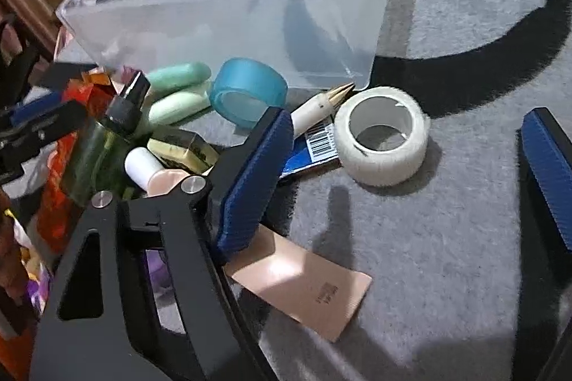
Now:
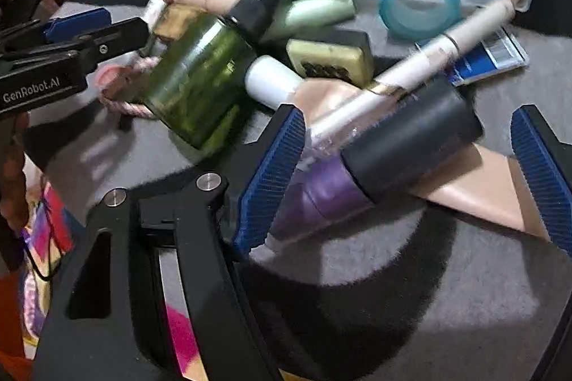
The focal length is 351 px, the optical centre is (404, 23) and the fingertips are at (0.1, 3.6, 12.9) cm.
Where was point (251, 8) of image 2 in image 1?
[123, 106]
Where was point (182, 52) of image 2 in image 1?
[80, 146]
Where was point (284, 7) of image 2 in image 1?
[150, 103]
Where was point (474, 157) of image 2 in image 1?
[270, 250]
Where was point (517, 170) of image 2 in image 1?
[311, 264]
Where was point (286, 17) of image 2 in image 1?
[149, 113]
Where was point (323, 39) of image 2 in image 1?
[167, 139]
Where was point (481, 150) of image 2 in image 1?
[279, 242]
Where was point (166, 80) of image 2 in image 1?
[72, 167]
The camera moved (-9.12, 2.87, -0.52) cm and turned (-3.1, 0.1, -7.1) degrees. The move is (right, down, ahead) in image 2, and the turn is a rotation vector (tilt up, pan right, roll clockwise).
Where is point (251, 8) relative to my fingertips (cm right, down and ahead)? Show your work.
In image 1: (123, 106)
Lens distortion: too large to triangulate
Depth ~ 15.6 cm
Right of the camera ~ -7.3 cm
Down from the camera ~ -0.7 cm
From the fingertips = (right, down, depth) - fingertips = (-7.3, -0.7, 15.6) - (0.1, 3.6, 12.9) = (-7.4, -4.3, 2.7) cm
Is that point where the fingertips would close? no
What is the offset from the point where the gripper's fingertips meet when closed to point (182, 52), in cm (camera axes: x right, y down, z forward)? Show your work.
In image 1: (80, 146)
Lens distortion: too large to triangulate
Depth ~ 12.7 cm
Right of the camera ~ -9.4 cm
Down from the camera ~ 1.2 cm
From the fingertips = (right, down, depth) - fingertips = (-9.4, 1.2, 12.7) - (0.1, 3.6, 12.9) = (-9.5, -2.4, -0.2) cm
Is that point where the fingertips would close? no
